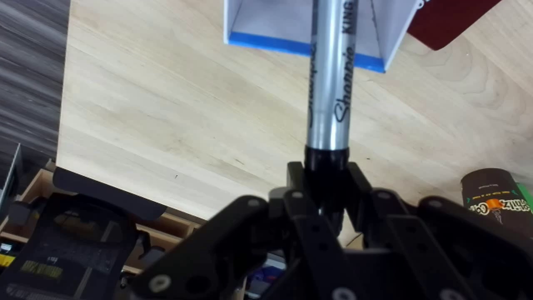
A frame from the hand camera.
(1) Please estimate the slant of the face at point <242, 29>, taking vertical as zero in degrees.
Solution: 0
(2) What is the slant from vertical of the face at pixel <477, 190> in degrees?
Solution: 7
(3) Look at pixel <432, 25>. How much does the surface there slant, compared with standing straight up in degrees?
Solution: 89
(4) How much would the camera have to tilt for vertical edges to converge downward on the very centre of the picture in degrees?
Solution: 53
